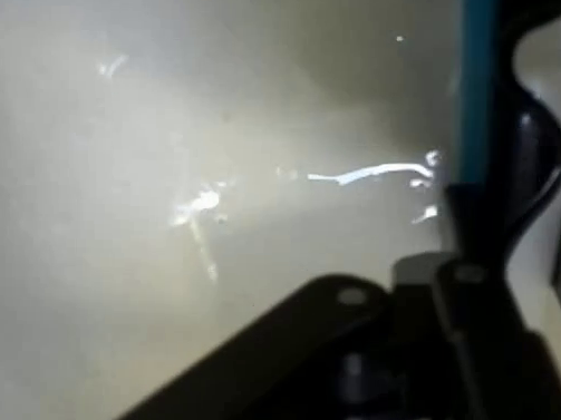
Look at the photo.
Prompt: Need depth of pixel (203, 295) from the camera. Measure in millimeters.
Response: 192 mm.

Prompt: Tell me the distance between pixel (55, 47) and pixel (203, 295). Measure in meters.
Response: 0.066 m.

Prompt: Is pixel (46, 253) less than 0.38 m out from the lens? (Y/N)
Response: Y.

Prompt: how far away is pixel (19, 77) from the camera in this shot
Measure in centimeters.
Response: 15.9 cm.

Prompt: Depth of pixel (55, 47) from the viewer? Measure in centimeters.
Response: 15.9 cm.

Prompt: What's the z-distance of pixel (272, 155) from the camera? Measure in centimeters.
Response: 17.2 cm.

